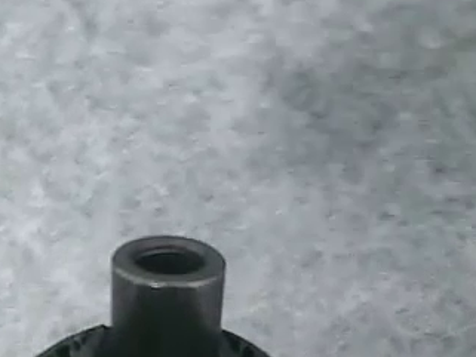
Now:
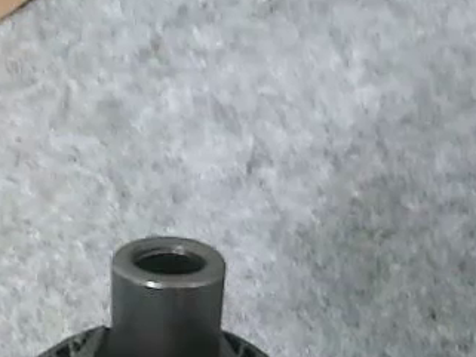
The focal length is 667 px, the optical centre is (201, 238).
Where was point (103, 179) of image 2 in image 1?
[62, 4]
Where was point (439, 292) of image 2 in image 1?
[453, 145]
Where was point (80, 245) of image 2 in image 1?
[42, 88]
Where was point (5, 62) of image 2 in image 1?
out of view
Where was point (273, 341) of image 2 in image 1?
[270, 200]
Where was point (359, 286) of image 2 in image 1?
[366, 138]
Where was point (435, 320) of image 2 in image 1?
[445, 176]
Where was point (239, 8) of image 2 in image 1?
out of view
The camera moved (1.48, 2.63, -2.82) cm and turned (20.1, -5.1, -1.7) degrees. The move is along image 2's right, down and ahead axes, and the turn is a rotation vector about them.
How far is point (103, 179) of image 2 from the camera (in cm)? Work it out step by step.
Same point in image 1: (62, 4)
Lens distortion: small
Corrected for the turn = (62, 4) rotated by (-20.1, 5.1, 1.7) degrees = (133, 246)
Parallax in y = 246 - 179 = 67 px
Pixels from centre = 246 - 238 = 8 px
Depth = (focal length * move down - pixels from centre * move ahead) / parallax = (667 * 2.63 - 8 * (-2.82)) / 67 = (1754.21 - (-22.56)) / 67 = 1776.77 / 67 = 26.5 cm
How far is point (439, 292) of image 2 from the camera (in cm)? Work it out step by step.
Same point in image 1: (453, 145)
Lens distortion: small
Corrected for the turn = (453, 145) rotated by (-20.1, 5.1, 1.7) degrees = (528, 392)
Parallax in y = 392 - 292 = 100 px
Pixels from centre = 392 - 238 = 154 px
Depth = (focal length * move down - pixels from centre * move ahead) / parallax = (667 * 2.63 - 154 * (-2.82)) / 100 = (1754.21 - (-434.28)) / 100 = 2188.49 / 100 = 21.9 cm
